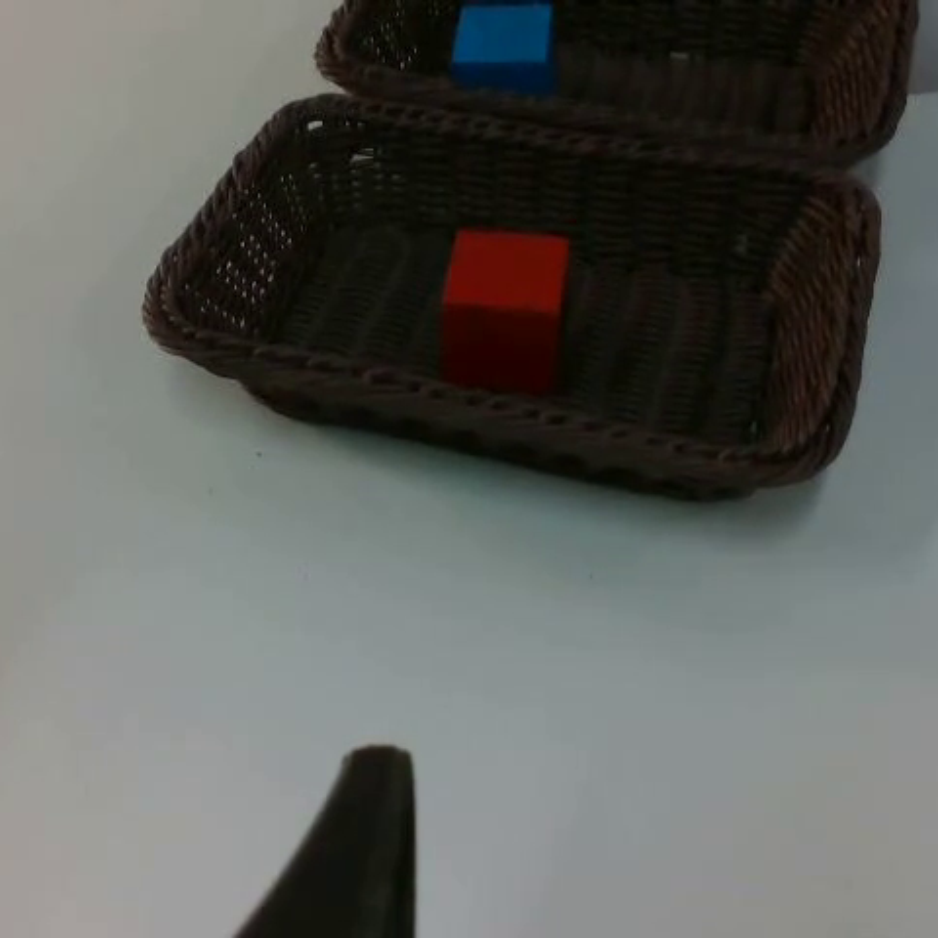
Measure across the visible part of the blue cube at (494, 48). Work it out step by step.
Physical size: about 5.1 cm
Edge pixels: (454, 48), (552, 48)
Apparent size = 552 - 454 = 98 px
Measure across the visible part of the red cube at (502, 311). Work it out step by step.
Physical size: about 4.8 cm
Edge pixels: (445, 305), (560, 317)
Apparent size = sqrt((560 - 445)^2 + (317 - 305)^2) = 116 px
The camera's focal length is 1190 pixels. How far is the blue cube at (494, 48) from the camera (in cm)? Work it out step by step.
Depth = focal length * physical size / apparent size = 1190 * 5.1 / 98 = 61.9 cm
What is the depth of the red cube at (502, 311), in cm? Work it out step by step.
Depth = focal length * physical size / apparent size = 1190 * 4.8 / 116 = 49.2 cm
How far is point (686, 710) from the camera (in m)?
0.44
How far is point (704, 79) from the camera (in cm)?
68.7
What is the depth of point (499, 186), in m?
0.59
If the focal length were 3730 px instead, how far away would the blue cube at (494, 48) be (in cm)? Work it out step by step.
Depth = focal length * physical size / apparent size = 3730 * 5.1 / 98 = 194.1 cm
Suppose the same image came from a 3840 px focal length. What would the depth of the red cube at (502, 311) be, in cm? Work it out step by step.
Depth = focal length * physical size / apparent size = 3840 * 4.8 / 116 = 158.9 cm
